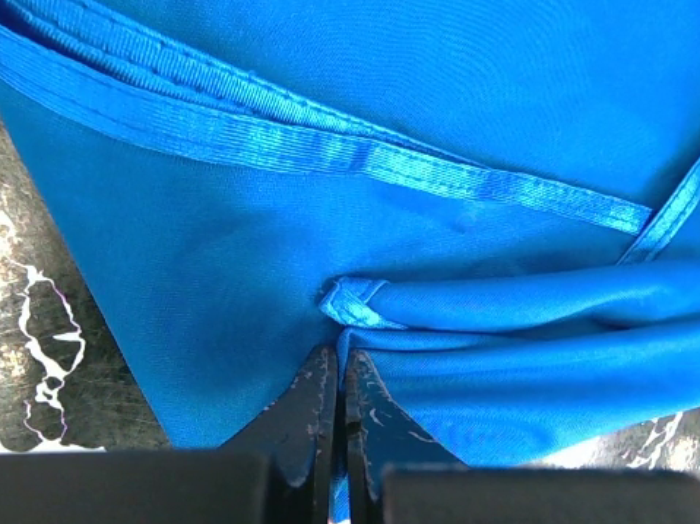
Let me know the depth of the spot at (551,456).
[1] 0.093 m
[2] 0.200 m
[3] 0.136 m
[2]
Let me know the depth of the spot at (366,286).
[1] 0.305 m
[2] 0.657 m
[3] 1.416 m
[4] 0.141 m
[4]
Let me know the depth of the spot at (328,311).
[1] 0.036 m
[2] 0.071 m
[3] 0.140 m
[3]
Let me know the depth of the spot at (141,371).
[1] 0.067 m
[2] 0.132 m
[2]
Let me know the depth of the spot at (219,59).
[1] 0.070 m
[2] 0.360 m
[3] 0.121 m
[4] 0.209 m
[3]
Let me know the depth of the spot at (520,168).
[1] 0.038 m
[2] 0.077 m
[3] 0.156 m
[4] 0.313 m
[3]
